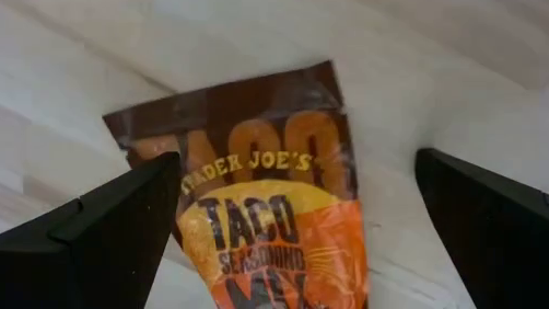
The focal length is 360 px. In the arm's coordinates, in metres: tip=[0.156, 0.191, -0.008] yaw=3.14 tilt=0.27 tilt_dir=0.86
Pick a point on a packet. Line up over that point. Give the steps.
Packet: pixel (275, 202)
Spot straight below the gripper: (309, 169)
Gap right in the picture ≈ -0.010 m
Gap up in the picture ≈ -0.008 m
Picture right, in the arm's axes = (cos(yaw), sin(yaw)) = (cos(3.14), sin(3.14)) = (-1.000, 0.002)
Picture up, in the arm's axes = (-sin(yaw), cos(yaw)) = (-0.002, -1.000)
Move = gap right · picture right + gap up · picture up = -0.010 · (-1.000, 0.002) + (-0.008) · (-0.002, -1.000) = (0.010, 0.008) m
Target = tip + move = (0.156, 0.191) + (0.010, 0.008) = (0.166, 0.199) m
Distance to move = √(0.010² + 0.008²) = 0.013 m
Lined up already (within 0.02 m)? 0.013 < 0.02, so yes
